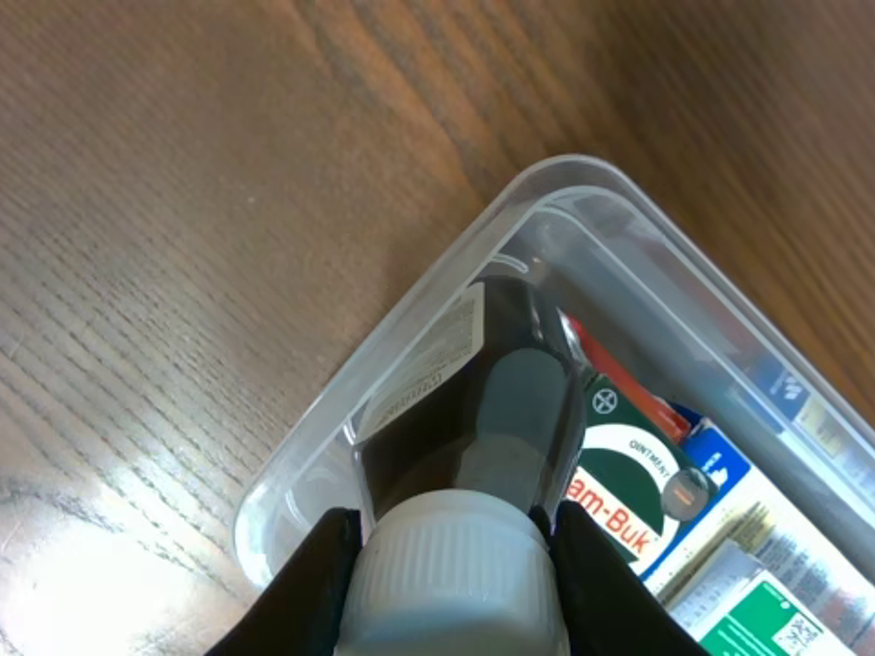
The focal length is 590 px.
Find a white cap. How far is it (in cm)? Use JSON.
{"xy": [454, 591], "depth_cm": 6.8}
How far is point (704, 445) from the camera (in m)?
0.233
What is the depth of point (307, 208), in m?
0.224
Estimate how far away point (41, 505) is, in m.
0.226
